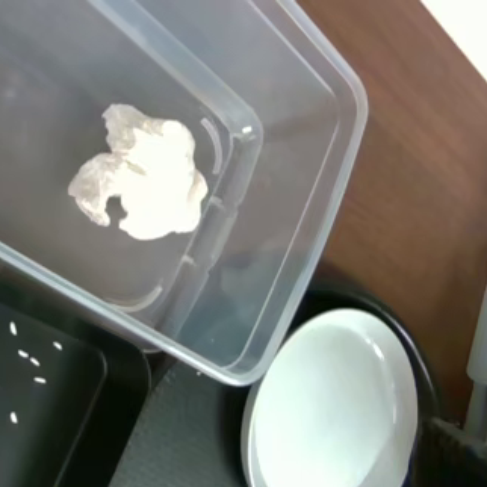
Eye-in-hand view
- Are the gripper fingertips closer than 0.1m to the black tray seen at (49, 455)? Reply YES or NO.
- NO
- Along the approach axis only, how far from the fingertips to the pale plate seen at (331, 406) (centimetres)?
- 24.3cm
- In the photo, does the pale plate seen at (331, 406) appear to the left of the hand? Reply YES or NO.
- NO
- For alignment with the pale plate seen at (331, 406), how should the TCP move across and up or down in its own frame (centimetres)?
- right 12.8cm; down 20.3cm
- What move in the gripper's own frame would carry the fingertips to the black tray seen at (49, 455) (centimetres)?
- left 7.4cm; down 15.0cm; forward 13.9cm
